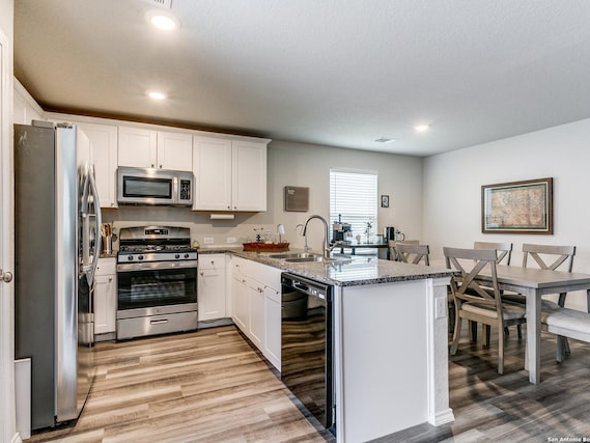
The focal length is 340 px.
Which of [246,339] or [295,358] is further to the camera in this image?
[246,339]

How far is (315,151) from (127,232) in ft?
9.29

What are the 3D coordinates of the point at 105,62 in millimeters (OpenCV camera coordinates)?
(-1429, -1197, 2605)

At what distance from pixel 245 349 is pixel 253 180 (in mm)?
2094

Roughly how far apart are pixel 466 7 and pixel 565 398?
259 centimetres

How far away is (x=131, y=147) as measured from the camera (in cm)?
384

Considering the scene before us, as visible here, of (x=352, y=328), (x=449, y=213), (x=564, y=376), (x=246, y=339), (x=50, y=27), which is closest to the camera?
(x=352, y=328)

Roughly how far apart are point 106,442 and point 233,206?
9.18 feet

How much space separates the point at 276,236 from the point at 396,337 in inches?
123

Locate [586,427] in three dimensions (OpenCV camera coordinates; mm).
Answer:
(1699, 1203, 1926)

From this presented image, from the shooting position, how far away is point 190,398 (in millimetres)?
2376

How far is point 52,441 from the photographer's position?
1.94m

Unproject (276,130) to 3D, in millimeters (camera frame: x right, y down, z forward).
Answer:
(-236, -1180, 4400)

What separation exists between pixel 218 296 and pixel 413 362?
8.35 ft

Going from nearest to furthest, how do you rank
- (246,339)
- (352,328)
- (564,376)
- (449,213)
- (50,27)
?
1. (352,328)
2. (50,27)
3. (564,376)
4. (246,339)
5. (449,213)

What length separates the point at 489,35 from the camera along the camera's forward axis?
2147 mm

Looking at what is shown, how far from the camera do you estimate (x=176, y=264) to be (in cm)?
371

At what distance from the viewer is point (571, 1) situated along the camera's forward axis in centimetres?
181

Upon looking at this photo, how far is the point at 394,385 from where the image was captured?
1.94 metres

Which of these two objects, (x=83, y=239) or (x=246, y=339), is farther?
(x=246, y=339)

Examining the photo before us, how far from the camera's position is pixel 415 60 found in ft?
8.21

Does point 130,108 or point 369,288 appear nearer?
point 369,288

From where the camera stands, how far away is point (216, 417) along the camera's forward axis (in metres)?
2.14
